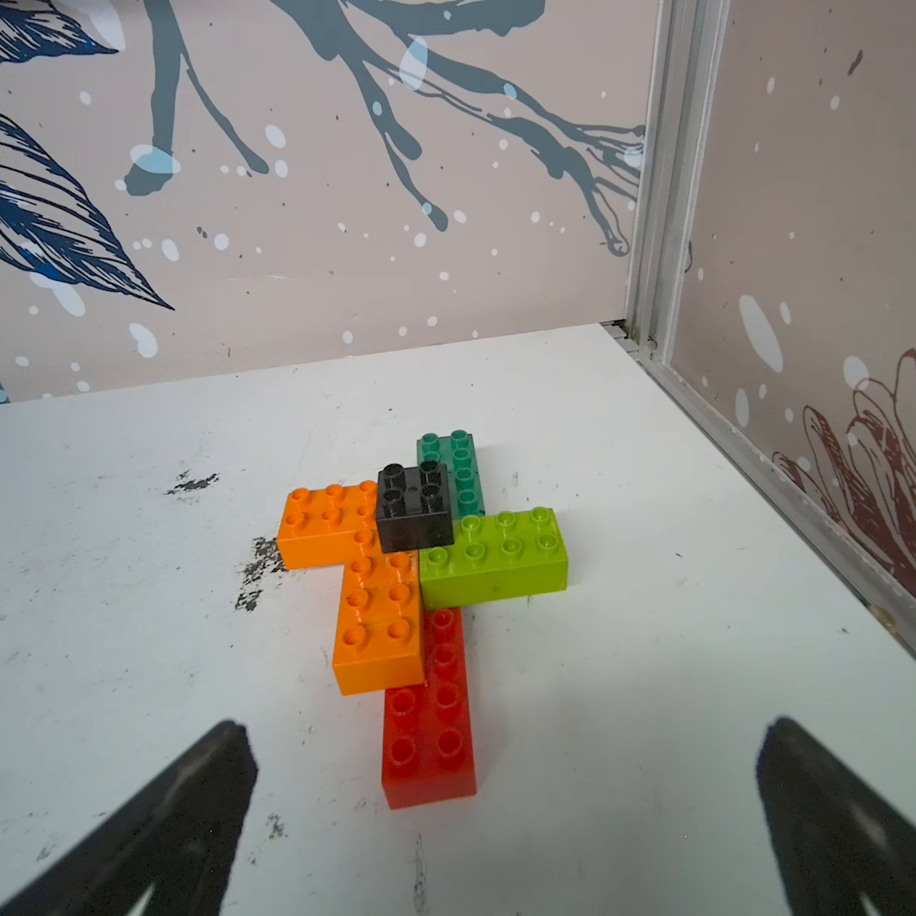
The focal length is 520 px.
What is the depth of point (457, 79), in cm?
39.8
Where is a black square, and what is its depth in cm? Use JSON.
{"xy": [411, 509], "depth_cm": 22.3}
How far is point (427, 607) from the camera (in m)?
0.22
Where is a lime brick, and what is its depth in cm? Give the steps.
Position in the image: (495, 559)
Edge pixels: (419, 569), (564, 546)
Size in the image = √((564 - 419)² + (569 - 546)²) = 147 px
Physical size ≈ 6.2 cm
Depth = focal length × physical size / size in the image = 520 × 6.2 / 147 = 21.9 cm
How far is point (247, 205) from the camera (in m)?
0.41
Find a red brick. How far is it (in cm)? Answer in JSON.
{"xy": [427, 730], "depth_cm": 18.7}
